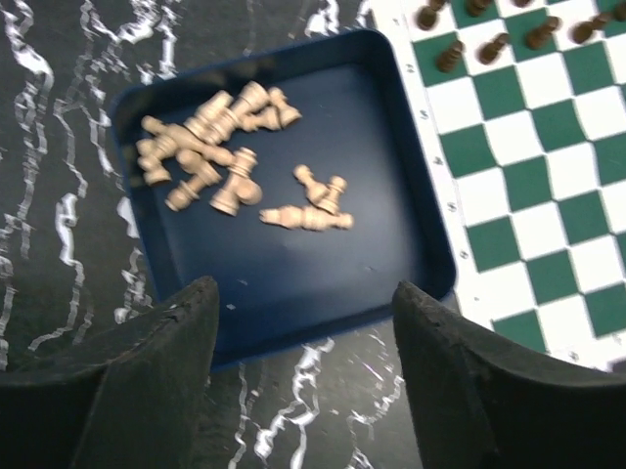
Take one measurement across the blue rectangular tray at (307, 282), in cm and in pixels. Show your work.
True span ≈ 18.9 cm
Edges: (141, 237), (423, 157)
Apparent span = √((423 - 141)² + (237 - 157)²) = 293 px
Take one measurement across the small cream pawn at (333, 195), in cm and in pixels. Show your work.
True span ≈ 2.7 cm
Edges: (326, 210), (342, 178)
Apparent span = √((342 - 326)² + (210 - 178)²) = 36 px
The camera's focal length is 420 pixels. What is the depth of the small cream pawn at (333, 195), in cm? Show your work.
Depth = focal length × true span / apparent span = 420 × 2.7 / 36 = 31.5 cm
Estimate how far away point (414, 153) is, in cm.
28.1
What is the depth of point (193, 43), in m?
0.316
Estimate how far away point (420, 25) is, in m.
0.320
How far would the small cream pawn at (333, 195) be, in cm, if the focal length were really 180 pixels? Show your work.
Depth = focal length × true span / apparent span = 180 × 2.7 / 36 = 13.5 cm
